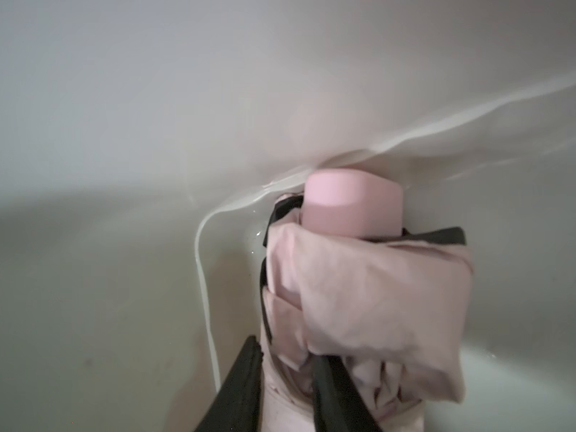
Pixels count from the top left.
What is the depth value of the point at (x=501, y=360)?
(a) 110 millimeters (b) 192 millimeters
(a) 110 millimeters
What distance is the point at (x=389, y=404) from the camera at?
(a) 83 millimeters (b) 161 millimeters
(a) 83 millimeters
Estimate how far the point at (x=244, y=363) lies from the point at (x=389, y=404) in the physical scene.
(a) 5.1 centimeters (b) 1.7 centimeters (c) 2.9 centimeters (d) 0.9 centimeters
(a) 5.1 centimeters
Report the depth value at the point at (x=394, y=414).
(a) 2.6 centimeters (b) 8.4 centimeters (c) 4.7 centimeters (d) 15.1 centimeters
(b) 8.4 centimeters
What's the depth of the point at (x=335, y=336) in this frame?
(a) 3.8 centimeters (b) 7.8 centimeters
(b) 7.8 centimeters
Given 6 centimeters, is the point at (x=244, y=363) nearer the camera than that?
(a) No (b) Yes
(a) No
